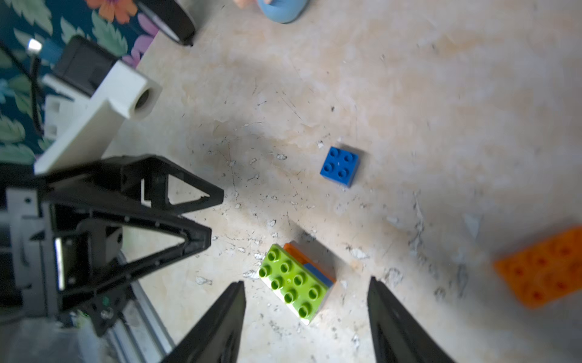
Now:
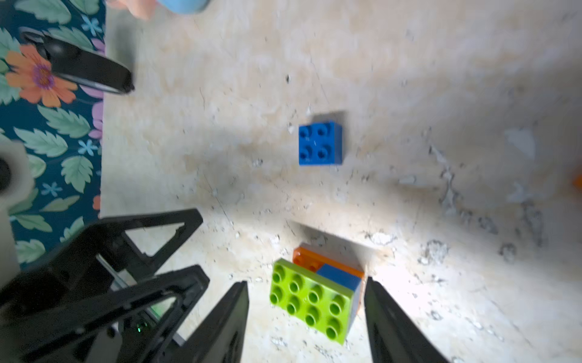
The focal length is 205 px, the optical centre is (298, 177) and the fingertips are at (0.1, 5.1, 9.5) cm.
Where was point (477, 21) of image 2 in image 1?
[471, 139]
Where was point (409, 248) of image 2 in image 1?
[375, 268]
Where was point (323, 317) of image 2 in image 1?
[299, 298]
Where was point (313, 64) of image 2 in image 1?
[356, 109]
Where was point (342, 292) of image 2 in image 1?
[320, 283]
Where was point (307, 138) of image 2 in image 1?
[334, 158]
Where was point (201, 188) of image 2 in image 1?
[220, 154]
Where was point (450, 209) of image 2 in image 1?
[413, 251]
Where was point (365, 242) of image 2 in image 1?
[344, 252]
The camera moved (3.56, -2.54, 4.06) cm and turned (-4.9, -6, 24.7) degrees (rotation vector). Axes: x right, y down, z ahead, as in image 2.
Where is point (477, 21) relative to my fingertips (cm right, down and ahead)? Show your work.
In image 1: (471, 139)
Lens distortion: small, but non-square pixels can throw off triangulation
Depth by eye ~ 12.4 cm
Right of the camera ~ 10.9 cm
Down from the camera ~ -8.9 cm
Offset = (right, down, depth) - fingertips = (10.9, -8.9, 12.4) - (0.1, 5.1, 9.5) = (10.8, -14.0, 2.9) cm
Between the fingers? no
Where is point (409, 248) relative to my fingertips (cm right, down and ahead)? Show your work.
In image 1: (375, 268)
Lens distortion: small
With the camera's turn undone = (375, 268) rotated by (4.9, 6, -24.7) degrees = (426, 207)
Parallax in y = 207 - 248 = -41 px
Pixels from centre = 207 - 177 = 30 px
Depth = (focal length * move down - pixels from centre * move ahead) / parallax = (205 * (-2.54) - 30 * 4.06) / (-41) = (-520.7 - 121.8) / (-41) = -642.5 / (-41) = 15.7 cm
Right of the camera ~ 8.5 cm
Down from the camera ~ 5.1 cm
Offset = (right, down, depth) - fingertips = (8.5, 5.1, 15.7) - (0.1, 5.1, 9.5) = (8.4, 0.0, 6.2) cm
Between the fingers? no
